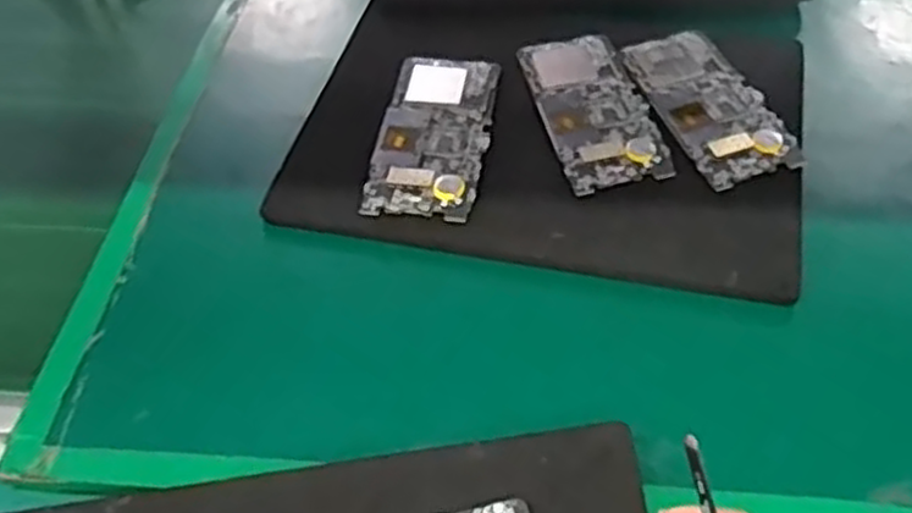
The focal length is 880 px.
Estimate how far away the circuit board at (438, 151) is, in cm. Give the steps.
Endpoints: (452, 59), (414, 216)
True size ~ 11.1 cm
Size in the image = sqrt((452 - 414)**2 + (216 - 59)**2) = 162 px
Distance from the camera = focal length * true size / size in the image = 880 * 11.1 / 162 = 60.3 cm
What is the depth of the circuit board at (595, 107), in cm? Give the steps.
Endpoints: (564, 41), (623, 186)
True size ~ 11.1 cm
Size in the image = sqrt((623 - 564)**2 + (186 - 41)**2) = 157 px
Distance from the camera = focal length * true size / size in the image = 880 * 11.1 / 157 = 62.2 cm
